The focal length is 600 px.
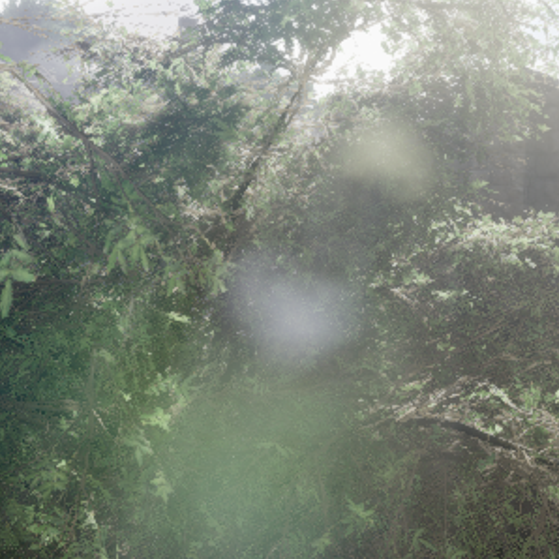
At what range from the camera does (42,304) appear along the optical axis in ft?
8.79

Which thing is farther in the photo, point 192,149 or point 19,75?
point 192,149

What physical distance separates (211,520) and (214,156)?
196 centimetres

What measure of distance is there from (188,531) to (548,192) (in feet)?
33.4

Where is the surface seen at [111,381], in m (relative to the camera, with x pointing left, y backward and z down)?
(0.58, -2.23, 0.34)

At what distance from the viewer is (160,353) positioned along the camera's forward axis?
5.54m

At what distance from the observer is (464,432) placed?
382 cm

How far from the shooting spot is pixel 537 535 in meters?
2.67

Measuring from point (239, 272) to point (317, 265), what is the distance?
196 cm

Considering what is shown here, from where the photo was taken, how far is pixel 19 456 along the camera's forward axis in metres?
3.17

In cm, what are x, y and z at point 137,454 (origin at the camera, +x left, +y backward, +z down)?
(43, -200, 53)

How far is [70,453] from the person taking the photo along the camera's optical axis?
121 inches

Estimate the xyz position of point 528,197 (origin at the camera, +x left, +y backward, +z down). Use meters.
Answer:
(-4.94, -11.33, -1.64)

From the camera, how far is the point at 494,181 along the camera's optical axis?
11.8m

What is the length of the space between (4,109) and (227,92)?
8705 millimetres

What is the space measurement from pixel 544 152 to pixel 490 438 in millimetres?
9146

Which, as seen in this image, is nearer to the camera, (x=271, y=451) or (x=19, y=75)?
(x=19, y=75)

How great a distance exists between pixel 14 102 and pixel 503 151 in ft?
30.1

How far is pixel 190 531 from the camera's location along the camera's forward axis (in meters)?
3.34

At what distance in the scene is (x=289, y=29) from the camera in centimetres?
307
